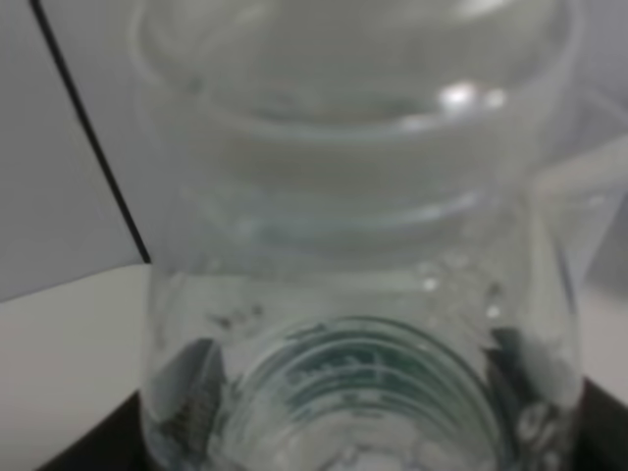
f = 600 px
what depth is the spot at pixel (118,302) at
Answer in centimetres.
30.4 centimetres.
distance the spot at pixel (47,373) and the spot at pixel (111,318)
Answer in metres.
Around 0.038 metres, point to point.
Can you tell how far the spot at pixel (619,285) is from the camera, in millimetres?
Maybe 309 millimetres.
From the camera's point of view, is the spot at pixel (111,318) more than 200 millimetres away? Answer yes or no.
yes
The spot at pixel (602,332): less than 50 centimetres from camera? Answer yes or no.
yes
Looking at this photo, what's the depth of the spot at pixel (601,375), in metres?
It's roughly 0.270 metres from the lens.
